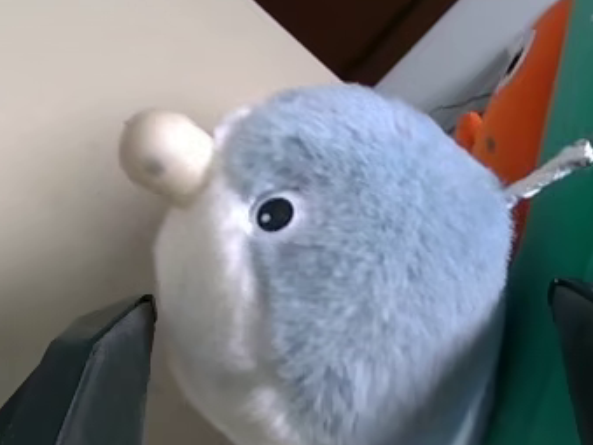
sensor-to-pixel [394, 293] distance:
4.6in.
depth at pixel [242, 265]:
4.6in.
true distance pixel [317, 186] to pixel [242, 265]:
0.7in.
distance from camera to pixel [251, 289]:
4.6in.
